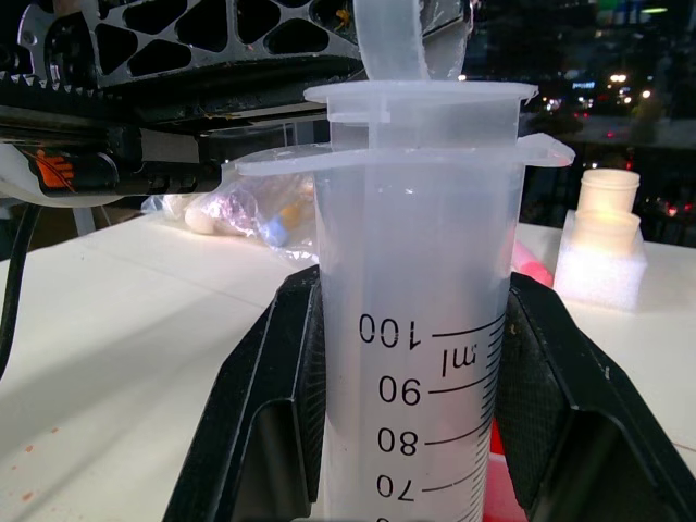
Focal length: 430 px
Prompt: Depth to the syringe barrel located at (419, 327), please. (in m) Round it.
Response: 0.07 metres

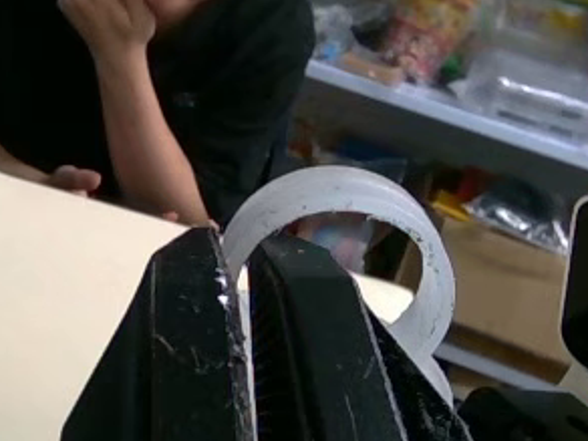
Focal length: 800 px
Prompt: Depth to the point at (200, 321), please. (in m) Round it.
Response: 0.07 metres

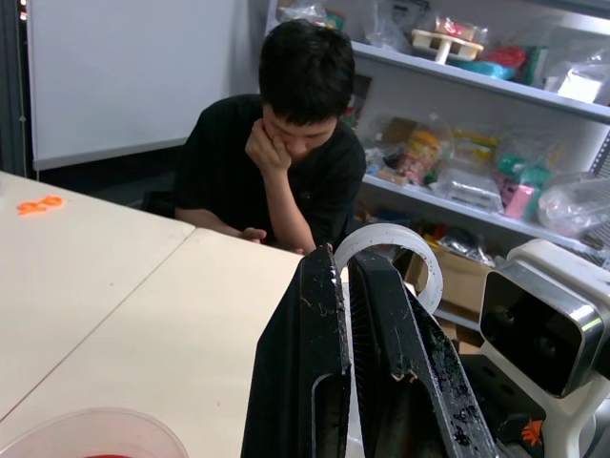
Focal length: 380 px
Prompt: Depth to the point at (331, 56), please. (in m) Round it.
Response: 0.67 metres

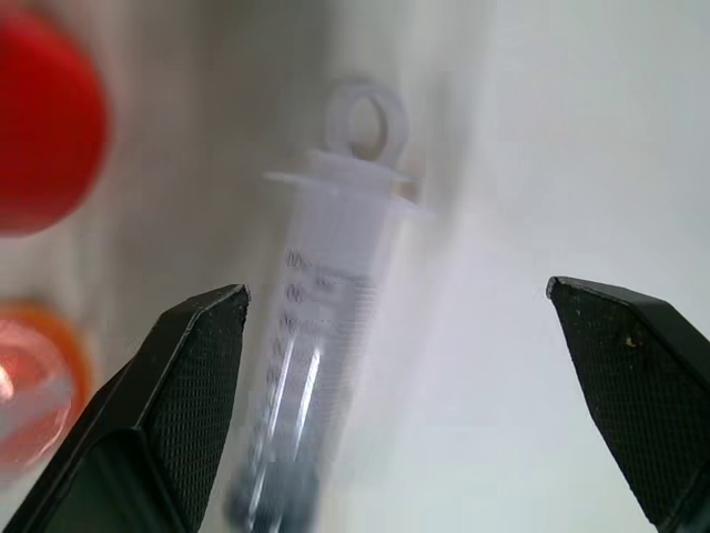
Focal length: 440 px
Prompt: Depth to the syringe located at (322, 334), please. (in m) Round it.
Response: 0.12 metres

